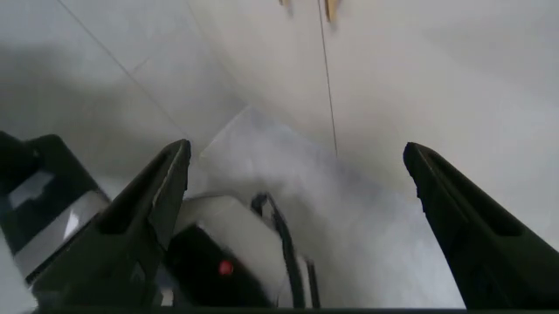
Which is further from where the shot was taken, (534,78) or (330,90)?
(330,90)

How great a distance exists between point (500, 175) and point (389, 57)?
202 mm

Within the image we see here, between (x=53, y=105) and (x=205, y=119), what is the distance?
0.414 metres

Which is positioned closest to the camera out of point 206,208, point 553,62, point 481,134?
point 553,62

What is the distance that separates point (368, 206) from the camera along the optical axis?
74.7 centimetres

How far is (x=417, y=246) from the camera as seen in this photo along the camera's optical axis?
2.211 feet

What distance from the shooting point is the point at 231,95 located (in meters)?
0.950

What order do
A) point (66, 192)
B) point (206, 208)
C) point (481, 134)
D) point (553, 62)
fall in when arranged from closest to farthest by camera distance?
point (553, 62) → point (481, 134) → point (66, 192) → point (206, 208)

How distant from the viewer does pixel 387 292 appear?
65.5 cm

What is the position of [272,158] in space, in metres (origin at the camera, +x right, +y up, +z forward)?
(-0.015, -0.003, 0.901)

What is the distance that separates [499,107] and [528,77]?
0.146ft

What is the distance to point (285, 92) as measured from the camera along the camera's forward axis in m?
0.596

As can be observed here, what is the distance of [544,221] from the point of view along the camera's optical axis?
35.3 cm

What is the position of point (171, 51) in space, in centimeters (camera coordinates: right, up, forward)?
(-27.6, 27.6, 74.0)

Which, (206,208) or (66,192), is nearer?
(66,192)

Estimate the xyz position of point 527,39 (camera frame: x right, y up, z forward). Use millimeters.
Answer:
(197, 93, 221)

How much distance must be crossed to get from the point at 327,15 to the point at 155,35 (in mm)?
504

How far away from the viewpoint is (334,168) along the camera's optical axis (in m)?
0.831

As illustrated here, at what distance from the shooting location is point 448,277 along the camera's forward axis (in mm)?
633

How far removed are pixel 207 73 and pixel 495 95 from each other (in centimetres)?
74.5

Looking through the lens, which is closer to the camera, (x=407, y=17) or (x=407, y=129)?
(x=407, y=17)

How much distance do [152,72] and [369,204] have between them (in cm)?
65.9

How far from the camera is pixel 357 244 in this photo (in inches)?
28.20
